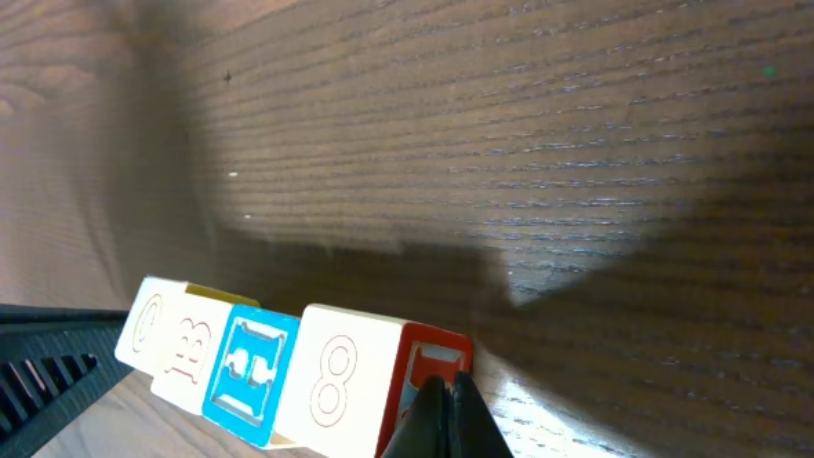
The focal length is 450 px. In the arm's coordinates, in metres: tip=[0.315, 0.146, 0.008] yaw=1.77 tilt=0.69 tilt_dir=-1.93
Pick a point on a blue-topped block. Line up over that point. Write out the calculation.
Blue-topped block: pixel (246, 381)
Where the gripper would land: (481, 382)
Gap right in the image ≈ -0.046 m
Gap up in the image ≈ 0.001 m
Image right, in the arm's axes = (cos(yaw), sin(yaw)) = (cos(1.77), sin(1.77)) = (-0.198, 0.980)
Image up, in the arm's axes = (-sin(yaw), cos(yaw)) = (-0.980, -0.198)
Move = gap right × image right + gap up × image up = -0.046 × (-0.198, 0.980) + 0.001 × (-0.980, -0.198) = (0.008, -0.045) m
New position = tip + move = (0.315, 0.146) + (0.008, -0.045) = (0.323, 0.101) m
Length of the move = √(0.008² + (-0.045)²) = 0.046 m
Lined up before moving (within 0.02 m)? 0.046 ≥ 0.02, so no
